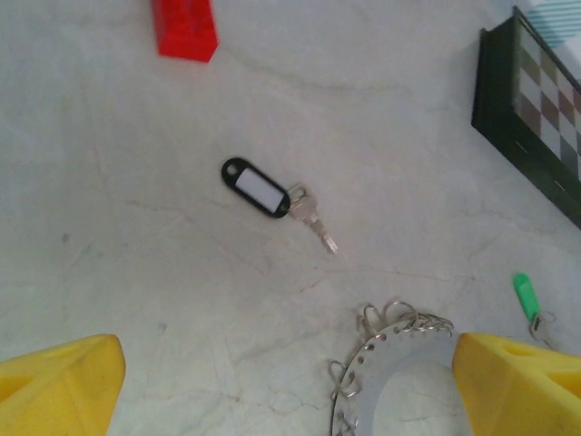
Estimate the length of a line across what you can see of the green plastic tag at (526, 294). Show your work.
Physical span: about 4.3 cm
Opposite edges: (519, 273), (533, 316)
Apparent span = sqrt((533 - 519)^2 + (316 - 273)^2) = 45 px
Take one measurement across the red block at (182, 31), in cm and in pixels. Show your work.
Physical span: about 3.5 cm
Opposite edges: (155, 31), (216, 31)
Apparent span = 216 - 155 = 61 px
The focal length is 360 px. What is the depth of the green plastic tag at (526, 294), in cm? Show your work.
Depth = focal length * physical span / apparent span = 360 * 4.3 / 45 = 34.4 cm
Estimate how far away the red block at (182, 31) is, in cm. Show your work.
Depth = focal length * physical span / apparent span = 360 * 3.5 / 61 = 20.7 cm
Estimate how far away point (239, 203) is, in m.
0.212
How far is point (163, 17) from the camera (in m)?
0.197
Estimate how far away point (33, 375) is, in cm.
7.0
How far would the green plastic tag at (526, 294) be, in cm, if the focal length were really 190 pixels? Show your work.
Depth = focal length * physical span / apparent span = 190 * 4.3 / 45 = 18.2 cm
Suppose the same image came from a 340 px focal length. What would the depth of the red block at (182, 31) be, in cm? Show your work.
Depth = focal length * physical span / apparent span = 340 * 3.5 / 61 = 19.5 cm
